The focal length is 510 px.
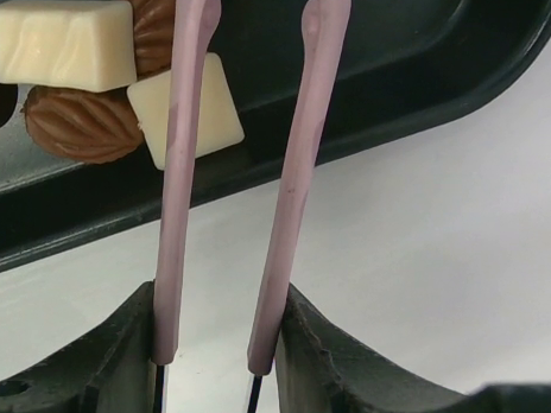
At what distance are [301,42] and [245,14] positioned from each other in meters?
0.019

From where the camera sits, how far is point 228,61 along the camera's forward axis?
0.158 meters

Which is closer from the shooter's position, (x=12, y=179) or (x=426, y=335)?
(x=12, y=179)

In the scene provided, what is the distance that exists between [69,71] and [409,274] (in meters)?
0.153

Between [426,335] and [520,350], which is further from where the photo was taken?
[520,350]

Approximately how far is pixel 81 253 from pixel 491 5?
6.03 inches

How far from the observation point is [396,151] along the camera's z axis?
0.188 m

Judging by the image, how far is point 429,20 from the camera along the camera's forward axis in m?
0.168

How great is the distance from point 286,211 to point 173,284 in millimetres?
32

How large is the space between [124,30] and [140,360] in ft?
0.268

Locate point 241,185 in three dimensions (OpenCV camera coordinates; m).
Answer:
(-0.010, -0.006, 0.151)

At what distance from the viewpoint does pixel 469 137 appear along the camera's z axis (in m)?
0.193

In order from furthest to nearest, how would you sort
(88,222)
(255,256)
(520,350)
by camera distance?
(520,350), (255,256), (88,222)

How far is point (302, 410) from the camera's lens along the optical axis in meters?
0.087

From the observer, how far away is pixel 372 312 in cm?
22.2

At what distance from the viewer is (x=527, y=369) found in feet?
0.868

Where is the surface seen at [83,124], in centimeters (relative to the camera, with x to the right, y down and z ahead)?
(-5.4, -2.3, 14.0)

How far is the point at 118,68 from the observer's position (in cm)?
13.0

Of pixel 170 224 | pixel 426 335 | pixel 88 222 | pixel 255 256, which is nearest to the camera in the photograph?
pixel 170 224

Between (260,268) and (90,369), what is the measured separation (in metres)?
0.121

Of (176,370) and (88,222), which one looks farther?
(176,370)

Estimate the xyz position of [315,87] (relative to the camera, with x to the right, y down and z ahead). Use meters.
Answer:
(0.008, -0.024, 0.108)

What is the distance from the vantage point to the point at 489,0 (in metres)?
0.162
